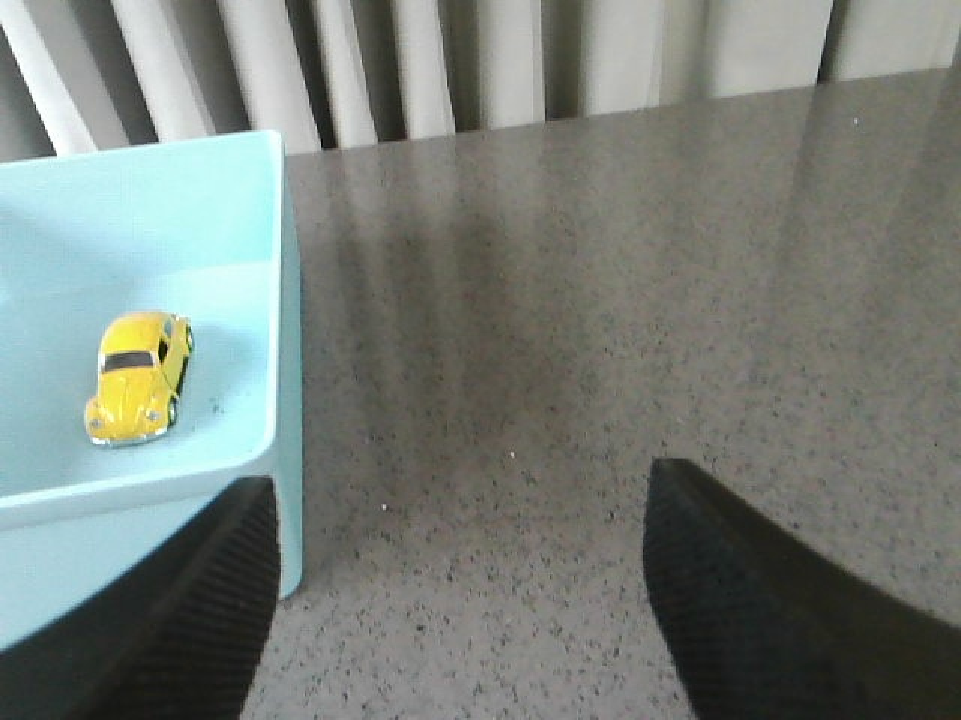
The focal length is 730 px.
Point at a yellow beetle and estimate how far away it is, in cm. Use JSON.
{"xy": [144, 345], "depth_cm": 44.5}
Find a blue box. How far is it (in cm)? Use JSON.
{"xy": [182, 228], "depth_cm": 55.8}
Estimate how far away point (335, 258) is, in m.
0.58
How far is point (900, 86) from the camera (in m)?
0.77
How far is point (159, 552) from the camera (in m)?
0.09
